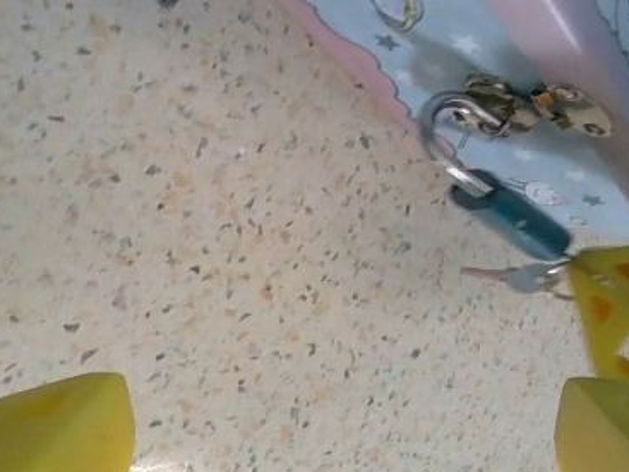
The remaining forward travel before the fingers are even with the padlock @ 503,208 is 7 cm.
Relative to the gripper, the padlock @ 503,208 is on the right.
